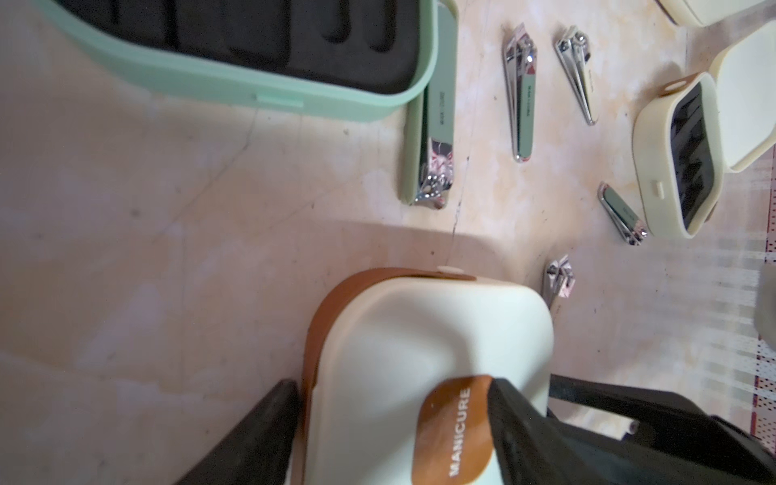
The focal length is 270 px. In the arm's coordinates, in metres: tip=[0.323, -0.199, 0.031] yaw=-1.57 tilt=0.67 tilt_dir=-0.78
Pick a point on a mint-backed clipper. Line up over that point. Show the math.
Mint-backed clipper: at (436, 138)
Spot straight below the gripper: (389, 393)
Error right in the image ≈ 0.023 m
Error up in the image ≈ 0.087 m
Image right, in the arm's axes = (cos(yaw), sin(yaw)) = (cos(-1.57), sin(-1.57)) = (0.001, -1.000)
Image up, in the arm's axes = (-sin(yaw), cos(yaw)) = (1.000, 0.001)
Move = error right × image right + error up × image up = 0.023 × (0.001, -1.000) + 0.087 × (1.000, 0.001) = (0.087, -0.023) m
New position = tip + move = (0.323, -0.199) + (0.087, -0.023) = (0.410, -0.222) m
Length of the move = √(0.087² + (-0.023)²) = 0.090 m
Lined up before moving (within 0.02 m)? 0.090 ≥ 0.02, so no
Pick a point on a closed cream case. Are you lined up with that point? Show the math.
Closed cream case: at (420, 336)
Spot straight below the gripper: (389, 393)
Error right in the image ≈ 0.006 m
Error up in the image ≈ 0.021 m
Image right, in the arm's axes = (cos(yaw), sin(yaw)) = (cos(-1.57), sin(-1.57)) = (0.001, -1.000)
Image up, in the arm's axes = (-sin(yaw), cos(yaw)) = (1.000, 0.001)
Move = error right × image right + error up × image up = 0.006 × (0.001, -1.000) + 0.021 × (1.000, 0.001) = (0.021, -0.006) m
New position = tip + move = (0.323, -0.199) + (0.021, -0.006) = (0.344, -0.205) m
Length of the move = √(0.021² + (-0.006)²) = 0.022 m
Lined up (within 0.02 m)? 0.022 ≥ 0.02, so no
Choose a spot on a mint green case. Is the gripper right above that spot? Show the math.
Mint green case: at (210, 80)
Spot straight below the gripper: (389, 393)
Error right in the image ≈ -0.052 m
Error up in the image ≈ 0.090 m
Image right, in the arm's axes = (cos(yaw), sin(yaw)) = (cos(-1.57), sin(-1.57)) = (0.001, -1.000)
Image up, in the arm's axes = (-sin(yaw), cos(yaw)) = (1.000, 0.001)
Move = error right × image right + error up × image up = -0.052 × (0.001, -1.000) + 0.090 × (1.000, 0.001) = (0.090, 0.052) m
New position = tip + move = (0.323, -0.199) + (0.090, 0.052) = (0.413, -0.147) m
Length of the move = √(0.090² + 0.052²) = 0.104 m
Lined up (within 0.02 m)? 0.104 ≥ 0.02, so no
